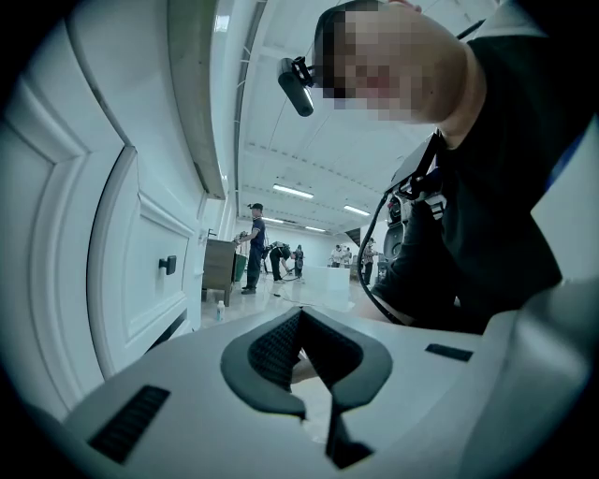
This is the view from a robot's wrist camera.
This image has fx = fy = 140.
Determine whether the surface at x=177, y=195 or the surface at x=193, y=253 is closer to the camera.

surface at x=177, y=195

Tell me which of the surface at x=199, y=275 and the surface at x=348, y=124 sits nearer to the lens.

surface at x=199, y=275

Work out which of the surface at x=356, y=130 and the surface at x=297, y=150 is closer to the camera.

surface at x=356, y=130

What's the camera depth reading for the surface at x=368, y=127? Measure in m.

2.11

